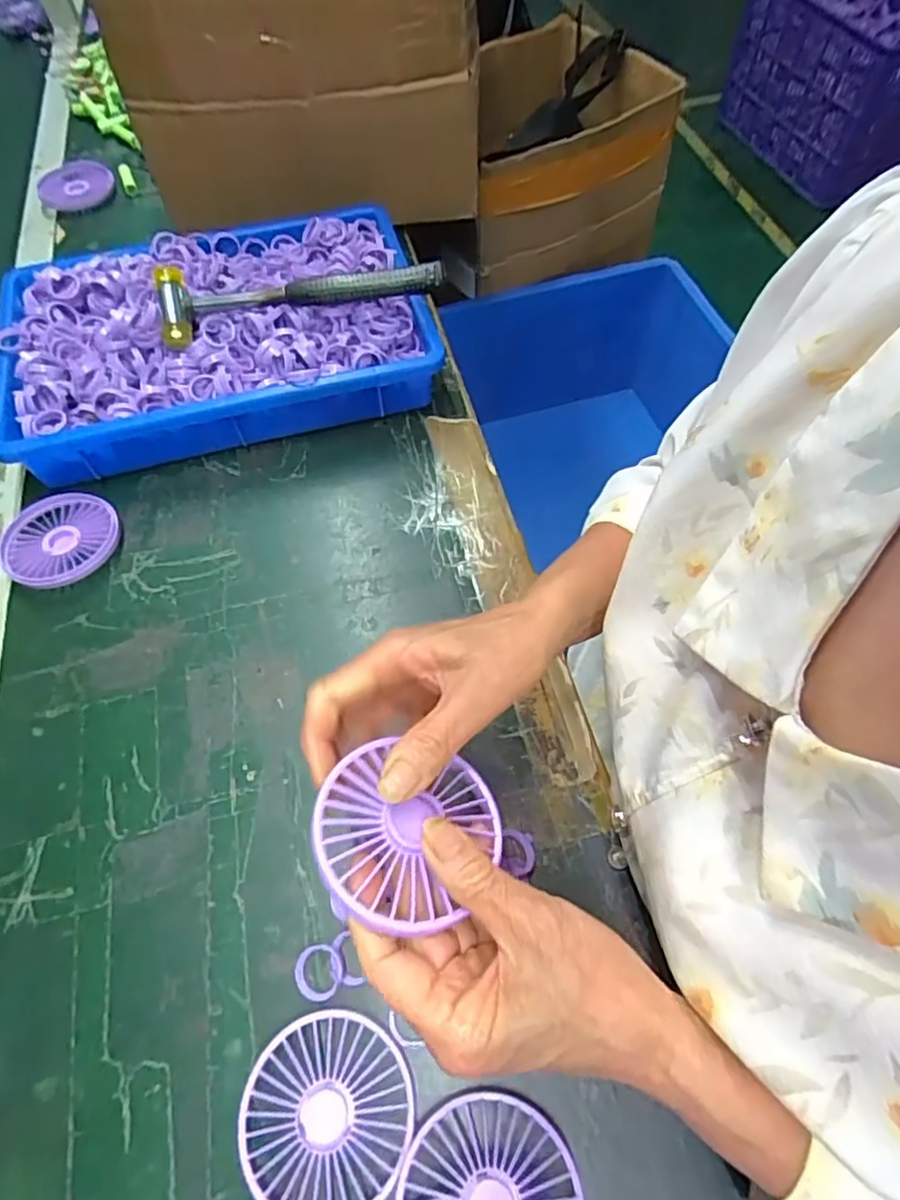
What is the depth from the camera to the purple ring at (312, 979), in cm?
35.1
